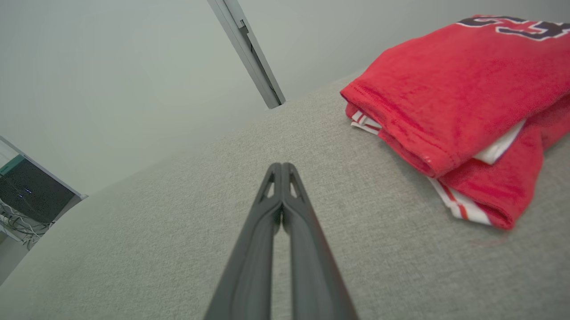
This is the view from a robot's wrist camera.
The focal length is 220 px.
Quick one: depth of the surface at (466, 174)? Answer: 13.8 cm
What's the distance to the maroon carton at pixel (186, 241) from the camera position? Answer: I don't see any maroon carton in this image.
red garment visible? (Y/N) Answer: Y
